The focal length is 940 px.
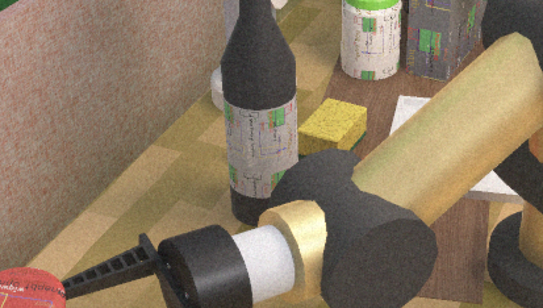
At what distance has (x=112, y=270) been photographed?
0.752 metres

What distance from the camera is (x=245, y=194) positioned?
1018mm

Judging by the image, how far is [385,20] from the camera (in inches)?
48.64

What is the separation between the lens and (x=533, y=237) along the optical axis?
2.966 feet

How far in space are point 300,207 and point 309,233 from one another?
29mm

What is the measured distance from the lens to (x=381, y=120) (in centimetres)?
120.8

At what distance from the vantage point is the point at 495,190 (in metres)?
1.055

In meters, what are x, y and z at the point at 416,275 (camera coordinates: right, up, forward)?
(0.123, -0.104, 0.796)

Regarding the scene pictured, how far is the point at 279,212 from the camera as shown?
0.774 m

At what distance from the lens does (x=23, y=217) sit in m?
1.372

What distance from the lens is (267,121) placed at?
3.154 ft

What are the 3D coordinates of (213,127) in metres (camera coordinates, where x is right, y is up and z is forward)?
(-0.073, 0.034, 1.212)

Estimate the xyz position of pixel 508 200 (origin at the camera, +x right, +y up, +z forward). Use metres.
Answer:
(0.268, -0.053, 1.053)
